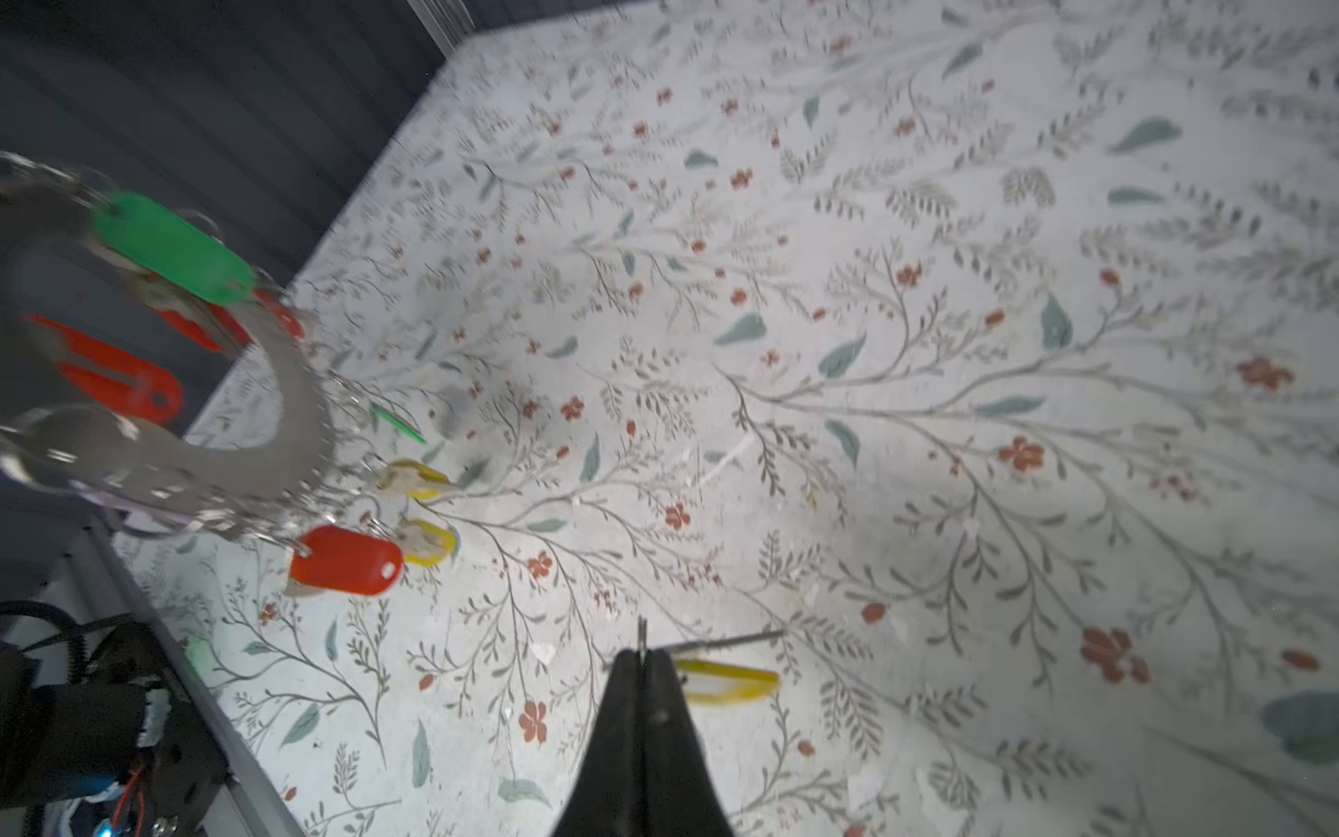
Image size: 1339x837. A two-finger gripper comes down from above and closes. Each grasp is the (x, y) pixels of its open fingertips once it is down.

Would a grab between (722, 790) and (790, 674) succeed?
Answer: No

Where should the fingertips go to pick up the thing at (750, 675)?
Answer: [[742, 732], [752, 638]]

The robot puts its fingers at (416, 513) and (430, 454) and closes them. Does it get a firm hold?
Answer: Yes

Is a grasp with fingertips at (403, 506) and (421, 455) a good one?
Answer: Yes

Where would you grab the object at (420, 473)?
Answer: [[400, 511], [420, 450]]

